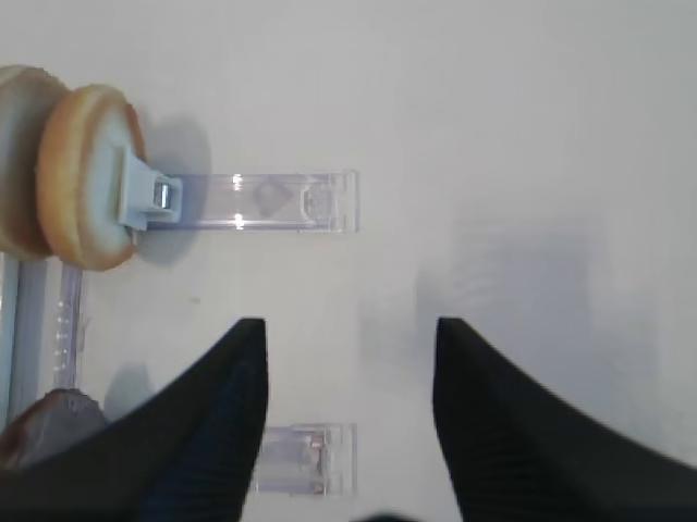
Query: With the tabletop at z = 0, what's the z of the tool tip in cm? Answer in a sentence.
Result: I'd estimate 19.1 cm.
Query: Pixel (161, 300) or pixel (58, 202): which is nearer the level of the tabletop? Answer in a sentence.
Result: It's pixel (161, 300).
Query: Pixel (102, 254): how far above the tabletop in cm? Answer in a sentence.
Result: Its height is 5.7 cm.
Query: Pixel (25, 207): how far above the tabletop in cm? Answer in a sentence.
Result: Its height is 7.9 cm.
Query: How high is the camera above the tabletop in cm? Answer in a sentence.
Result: The camera is at 31.5 cm.
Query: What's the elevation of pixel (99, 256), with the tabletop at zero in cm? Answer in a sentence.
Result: It's 5.8 cm up.
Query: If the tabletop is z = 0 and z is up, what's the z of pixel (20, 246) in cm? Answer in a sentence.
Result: Its height is 7.8 cm.
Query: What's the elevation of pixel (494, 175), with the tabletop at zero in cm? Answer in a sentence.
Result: It's 0.0 cm up.
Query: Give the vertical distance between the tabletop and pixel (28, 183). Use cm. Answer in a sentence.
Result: It's 8.0 cm up.
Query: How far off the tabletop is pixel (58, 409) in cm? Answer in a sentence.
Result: Its height is 6.2 cm.
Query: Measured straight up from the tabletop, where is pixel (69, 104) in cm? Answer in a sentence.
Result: It's 8.9 cm up.
